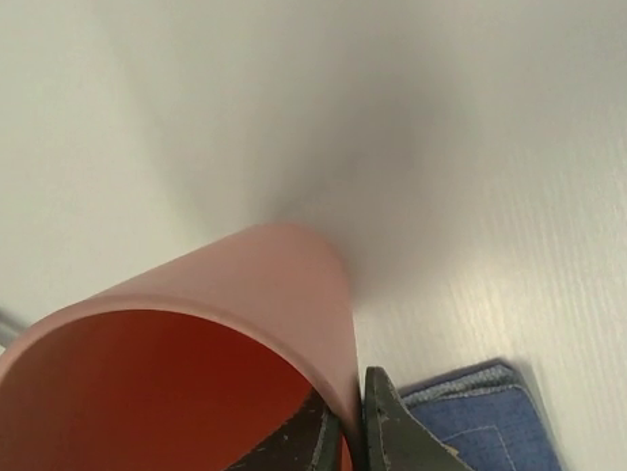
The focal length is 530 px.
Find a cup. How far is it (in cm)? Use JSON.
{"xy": [162, 375], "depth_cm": 17.3}
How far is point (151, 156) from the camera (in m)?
0.253
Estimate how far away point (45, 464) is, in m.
0.126
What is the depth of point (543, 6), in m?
0.185
